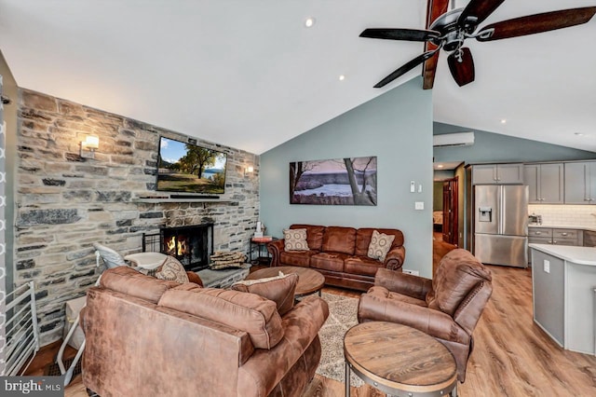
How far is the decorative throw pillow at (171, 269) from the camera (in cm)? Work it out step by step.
Edge pixels: (154, 275), (187, 275)
Actual size ~ 27.6 cm
Size in the image = 187 - 154 = 33 px
Focal length ~ 250 px
Depth = focal length * actual size / size in the image = 250 * 27.6 / 33 = 209.1 cm
